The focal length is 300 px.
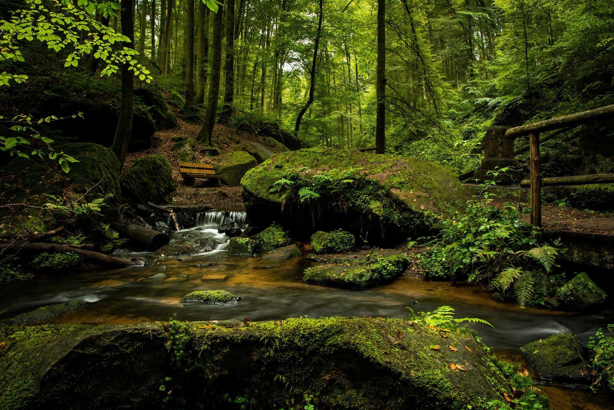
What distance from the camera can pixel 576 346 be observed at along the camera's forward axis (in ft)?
9.49

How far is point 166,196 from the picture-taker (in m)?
12.4

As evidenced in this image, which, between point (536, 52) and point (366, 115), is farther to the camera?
point (366, 115)

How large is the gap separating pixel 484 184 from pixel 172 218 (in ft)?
32.5

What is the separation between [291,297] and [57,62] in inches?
598

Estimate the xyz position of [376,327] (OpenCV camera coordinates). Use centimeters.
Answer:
(51, 90, 219)

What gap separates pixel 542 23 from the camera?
39.9ft

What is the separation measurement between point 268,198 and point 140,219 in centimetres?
467

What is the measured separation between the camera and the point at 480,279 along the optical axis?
16.5 ft

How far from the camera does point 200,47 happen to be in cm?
1997

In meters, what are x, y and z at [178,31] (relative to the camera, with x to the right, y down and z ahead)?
(-13.41, -18.10, 31.08)

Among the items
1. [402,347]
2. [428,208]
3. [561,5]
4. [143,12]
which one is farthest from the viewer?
[143,12]

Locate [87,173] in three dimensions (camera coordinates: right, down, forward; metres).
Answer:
(-6.34, -0.90, 8.56)

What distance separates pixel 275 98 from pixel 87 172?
21.6 meters

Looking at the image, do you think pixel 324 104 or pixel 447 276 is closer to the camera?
pixel 447 276

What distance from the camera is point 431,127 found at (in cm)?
1041

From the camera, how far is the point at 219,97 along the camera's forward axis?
24.6 meters

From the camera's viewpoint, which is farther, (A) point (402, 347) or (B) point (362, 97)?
(B) point (362, 97)

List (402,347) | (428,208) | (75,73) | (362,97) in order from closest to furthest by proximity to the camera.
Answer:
1. (402,347)
2. (428,208)
3. (75,73)
4. (362,97)

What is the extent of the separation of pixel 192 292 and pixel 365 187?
488 cm

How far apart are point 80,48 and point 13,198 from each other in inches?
213

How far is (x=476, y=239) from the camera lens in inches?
211

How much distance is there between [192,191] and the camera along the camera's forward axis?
1402 cm
